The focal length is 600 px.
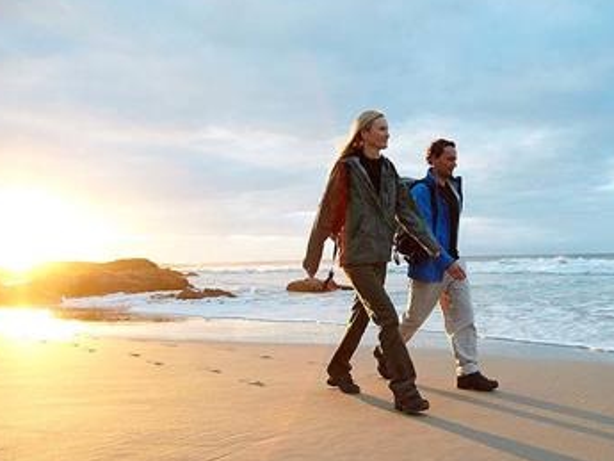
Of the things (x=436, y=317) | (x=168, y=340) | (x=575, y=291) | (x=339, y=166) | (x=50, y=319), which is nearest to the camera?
(x=339, y=166)

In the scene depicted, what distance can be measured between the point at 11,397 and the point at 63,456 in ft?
5.26

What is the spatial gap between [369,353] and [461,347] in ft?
7.61

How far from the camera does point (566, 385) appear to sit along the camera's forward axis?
14.9ft

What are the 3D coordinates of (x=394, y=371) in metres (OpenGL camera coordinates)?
(0.62, -0.98, -4.08)

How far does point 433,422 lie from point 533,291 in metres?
13.2

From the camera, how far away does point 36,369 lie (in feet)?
18.5

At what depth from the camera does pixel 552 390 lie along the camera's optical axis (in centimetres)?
440

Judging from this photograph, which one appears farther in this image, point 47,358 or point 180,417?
point 47,358

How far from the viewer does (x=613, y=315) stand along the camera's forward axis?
9.02 meters

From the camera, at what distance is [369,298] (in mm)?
4345

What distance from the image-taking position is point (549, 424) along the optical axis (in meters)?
3.41

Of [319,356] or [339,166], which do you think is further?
[319,356]

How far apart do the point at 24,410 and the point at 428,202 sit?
3.17m

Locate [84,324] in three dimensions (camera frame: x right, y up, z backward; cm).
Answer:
(-366, -163, -1088)

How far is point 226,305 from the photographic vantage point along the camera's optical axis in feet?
51.0

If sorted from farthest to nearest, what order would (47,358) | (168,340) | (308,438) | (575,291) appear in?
(575,291) > (168,340) > (47,358) > (308,438)

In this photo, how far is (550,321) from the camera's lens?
904cm

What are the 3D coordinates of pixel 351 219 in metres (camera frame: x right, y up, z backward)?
(0.34, 0.07, -4.39)

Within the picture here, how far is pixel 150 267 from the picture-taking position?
84.3ft

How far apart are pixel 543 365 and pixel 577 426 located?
2.27 metres

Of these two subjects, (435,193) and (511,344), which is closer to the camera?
(435,193)

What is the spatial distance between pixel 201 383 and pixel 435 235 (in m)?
2.24
